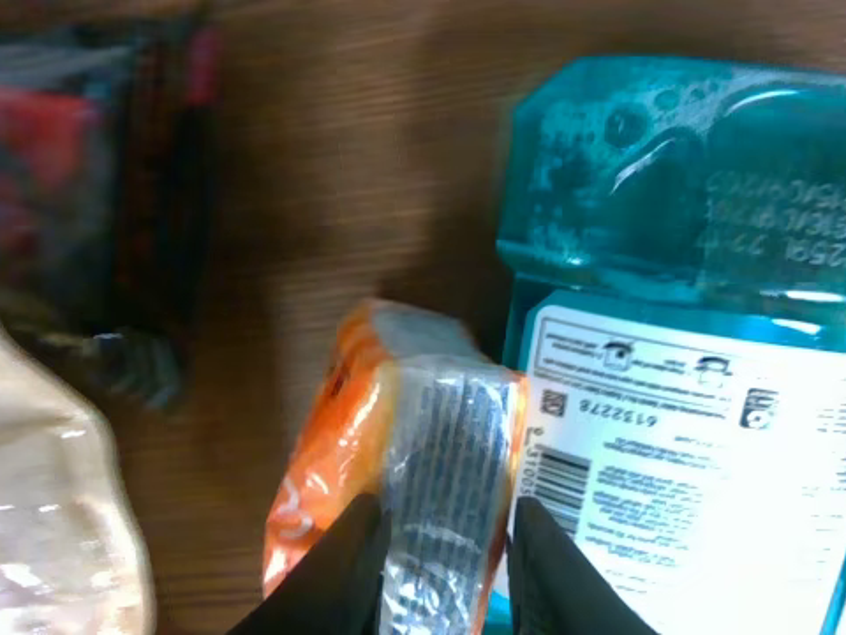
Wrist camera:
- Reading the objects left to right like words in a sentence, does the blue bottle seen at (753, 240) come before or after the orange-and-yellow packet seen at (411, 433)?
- After.
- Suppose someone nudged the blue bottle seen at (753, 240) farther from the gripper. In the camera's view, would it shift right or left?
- Right.
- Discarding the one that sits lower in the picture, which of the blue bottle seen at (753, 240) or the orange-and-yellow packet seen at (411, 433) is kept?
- The blue bottle.
